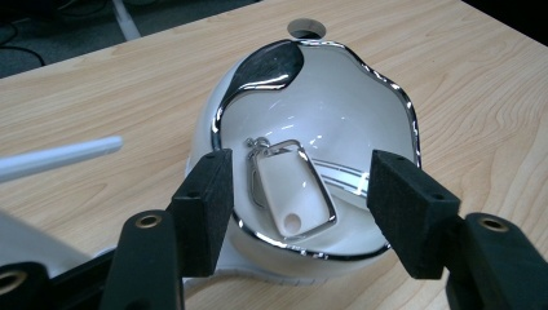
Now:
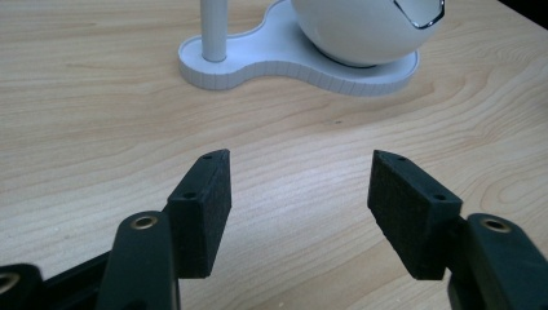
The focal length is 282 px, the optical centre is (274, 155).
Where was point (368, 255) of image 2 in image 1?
out of view
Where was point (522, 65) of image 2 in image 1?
[532, 129]
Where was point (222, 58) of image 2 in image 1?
hidden
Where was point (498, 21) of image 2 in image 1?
[490, 53]
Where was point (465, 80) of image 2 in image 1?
[464, 190]
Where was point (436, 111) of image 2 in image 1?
hidden
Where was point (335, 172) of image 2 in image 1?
out of view
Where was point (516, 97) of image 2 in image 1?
[532, 200]
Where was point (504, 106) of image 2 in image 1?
[520, 226]
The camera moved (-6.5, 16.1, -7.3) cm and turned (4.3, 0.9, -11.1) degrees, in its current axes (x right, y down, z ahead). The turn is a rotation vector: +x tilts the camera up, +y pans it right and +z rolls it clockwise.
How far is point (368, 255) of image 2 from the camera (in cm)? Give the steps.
Match in image 1: out of view, so can't triangulate
Depth by eye ≈ 16.9 cm
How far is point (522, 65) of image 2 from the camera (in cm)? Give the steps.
Match in image 1: (532, 129)
Lens distortion: small
With the camera's turn undone = (532, 129) rotated by (-4.3, -0.9, 11.1) degrees = (523, 199)
Parallax in y = 199 − 65 = 134 px
Pixels from centre = 199 − 155 = 44 px
Depth = (focal length × move down − pixels from centre × move ahead) / parallax = (282 × 16.1 − 44 × (-7.3)) / 134 = (4540.2 − (-321.2)) / 134 = 4861.4 / 134 = 36.3 cm
